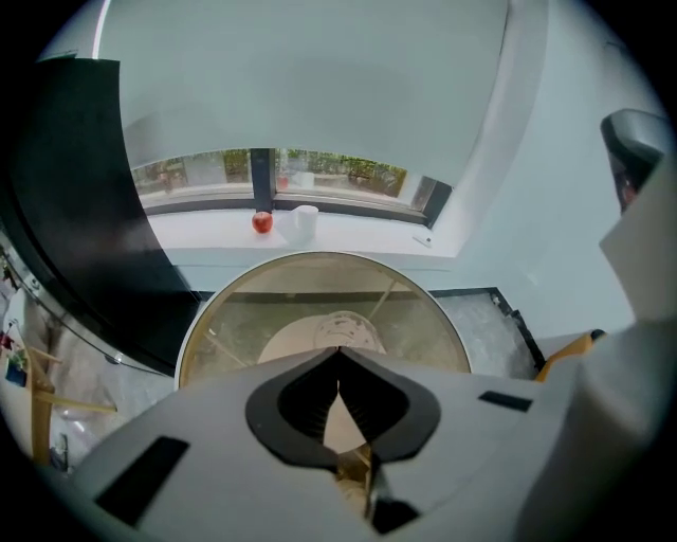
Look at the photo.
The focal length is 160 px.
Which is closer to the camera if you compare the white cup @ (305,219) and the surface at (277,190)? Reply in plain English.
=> Closer: the white cup @ (305,219)
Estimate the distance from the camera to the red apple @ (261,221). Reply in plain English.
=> Approximately 0.541 m.
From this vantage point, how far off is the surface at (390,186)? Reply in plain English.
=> It's roughly 0.840 m from the lens.
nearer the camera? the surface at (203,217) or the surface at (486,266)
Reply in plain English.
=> The surface at (203,217) is nearer the lens.
